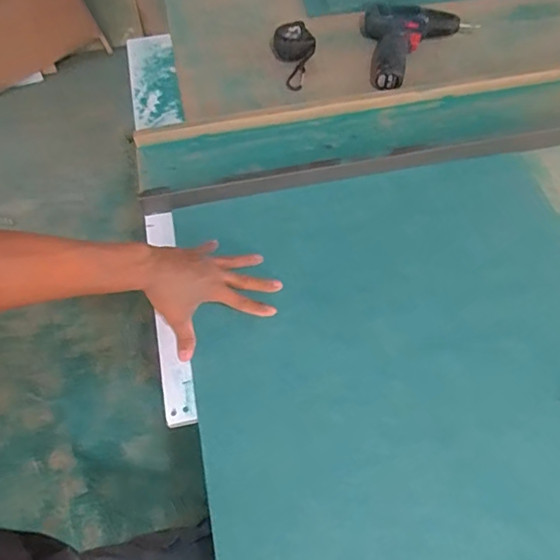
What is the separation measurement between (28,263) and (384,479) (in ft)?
1.399

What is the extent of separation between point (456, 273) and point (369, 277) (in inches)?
4.56

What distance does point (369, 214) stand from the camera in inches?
27.89

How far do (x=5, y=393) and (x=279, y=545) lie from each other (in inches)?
46.15

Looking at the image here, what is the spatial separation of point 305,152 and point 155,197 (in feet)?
0.778

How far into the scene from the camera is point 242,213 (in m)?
0.723

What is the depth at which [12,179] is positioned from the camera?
1665 mm

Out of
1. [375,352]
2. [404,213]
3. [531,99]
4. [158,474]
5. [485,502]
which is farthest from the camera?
[158,474]

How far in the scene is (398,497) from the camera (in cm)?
54.3

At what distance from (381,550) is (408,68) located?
74.5cm

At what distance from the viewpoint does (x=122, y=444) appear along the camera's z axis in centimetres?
134.1

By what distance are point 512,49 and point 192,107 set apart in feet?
1.919

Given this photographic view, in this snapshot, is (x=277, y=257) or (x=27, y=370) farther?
(x=27, y=370)

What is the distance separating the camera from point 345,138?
2.521 feet

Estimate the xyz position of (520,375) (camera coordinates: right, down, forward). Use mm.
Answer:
(288, 114, 601)

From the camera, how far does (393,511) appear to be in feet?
1.762

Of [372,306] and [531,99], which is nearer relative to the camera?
[372,306]

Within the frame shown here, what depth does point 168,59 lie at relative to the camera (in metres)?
0.880

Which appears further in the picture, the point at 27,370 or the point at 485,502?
the point at 27,370

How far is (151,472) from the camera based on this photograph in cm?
131.8

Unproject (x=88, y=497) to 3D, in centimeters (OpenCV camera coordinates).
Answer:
(-49.6, 56.4, 128.5)

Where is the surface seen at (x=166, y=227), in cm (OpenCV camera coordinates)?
(-16.9, -7.7, 73.5)

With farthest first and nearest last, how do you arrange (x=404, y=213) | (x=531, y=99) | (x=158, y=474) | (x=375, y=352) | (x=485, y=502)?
(x=158, y=474), (x=531, y=99), (x=404, y=213), (x=375, y=352), (x=485, y=502)
